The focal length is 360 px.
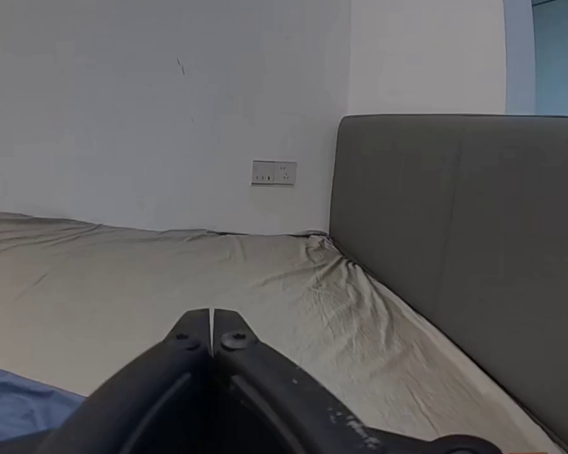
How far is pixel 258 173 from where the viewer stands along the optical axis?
1.39 metres

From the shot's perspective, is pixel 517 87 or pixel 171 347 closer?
pixel 171 347

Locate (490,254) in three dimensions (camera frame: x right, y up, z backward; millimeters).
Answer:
(399, -67, -641)

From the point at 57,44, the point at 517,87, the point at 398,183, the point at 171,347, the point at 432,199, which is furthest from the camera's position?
the point at 57,44

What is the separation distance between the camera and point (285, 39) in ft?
4.16

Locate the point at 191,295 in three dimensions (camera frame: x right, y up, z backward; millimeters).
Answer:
(-230, -179, -903)

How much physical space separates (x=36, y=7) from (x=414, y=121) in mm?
1414

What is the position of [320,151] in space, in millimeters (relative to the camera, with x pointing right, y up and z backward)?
(151, 295, -1423)

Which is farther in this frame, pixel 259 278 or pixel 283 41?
pixel 283 41

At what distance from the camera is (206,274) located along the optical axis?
103.3 centimetres

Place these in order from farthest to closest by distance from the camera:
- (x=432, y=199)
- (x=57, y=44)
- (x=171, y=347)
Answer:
(x=57, y=44) → (x=432, y=199) → (x=171, y=347)

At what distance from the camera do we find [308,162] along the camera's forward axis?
4.672 feet

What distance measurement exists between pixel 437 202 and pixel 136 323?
2.358 ft

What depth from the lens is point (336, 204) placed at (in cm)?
140.3

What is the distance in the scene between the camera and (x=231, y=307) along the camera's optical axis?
875 mm

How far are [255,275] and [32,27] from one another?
1249 millimetres

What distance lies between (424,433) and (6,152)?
5.148 ft

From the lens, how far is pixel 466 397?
0.59m

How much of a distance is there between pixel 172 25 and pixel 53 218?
2.951 ft

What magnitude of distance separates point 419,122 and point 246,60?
2.370 ft

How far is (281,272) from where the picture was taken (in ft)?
3.67

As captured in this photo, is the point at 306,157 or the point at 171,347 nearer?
the point at 171,347

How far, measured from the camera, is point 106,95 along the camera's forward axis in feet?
3.82
